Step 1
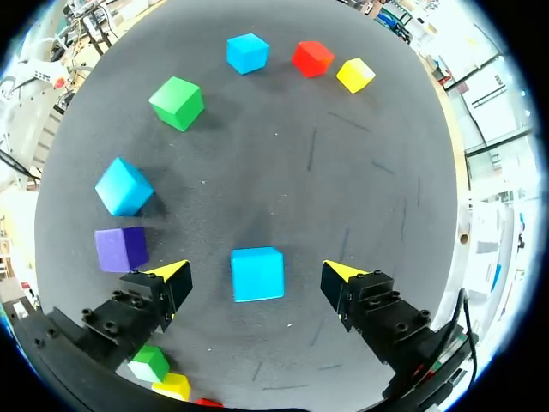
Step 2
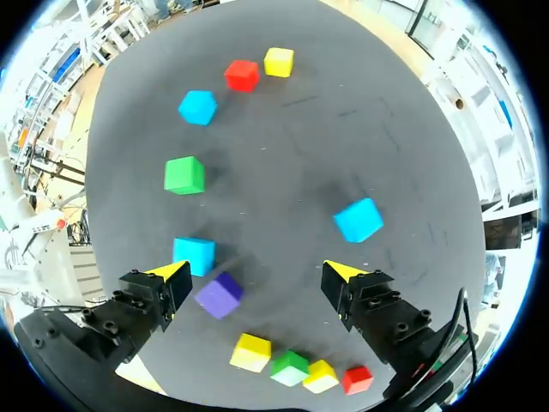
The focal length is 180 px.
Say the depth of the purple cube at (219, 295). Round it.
13 cm, roughly.
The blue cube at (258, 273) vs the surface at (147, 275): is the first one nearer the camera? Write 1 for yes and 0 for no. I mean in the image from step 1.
0
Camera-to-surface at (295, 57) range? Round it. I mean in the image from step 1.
Depth: 15 cm.
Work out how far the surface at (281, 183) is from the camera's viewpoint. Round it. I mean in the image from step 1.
Somewhere near 14 cm.
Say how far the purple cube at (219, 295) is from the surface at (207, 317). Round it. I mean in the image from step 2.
Around 6 cm.
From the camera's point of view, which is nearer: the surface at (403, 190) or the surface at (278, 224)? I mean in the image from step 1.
The surface at (278, 224) is closest.
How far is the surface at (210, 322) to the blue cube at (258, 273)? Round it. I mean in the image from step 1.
Approximately 7 cm.
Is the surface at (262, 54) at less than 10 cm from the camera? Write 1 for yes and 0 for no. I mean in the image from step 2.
0
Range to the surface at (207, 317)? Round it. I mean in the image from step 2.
I'd estimate 16 cm.
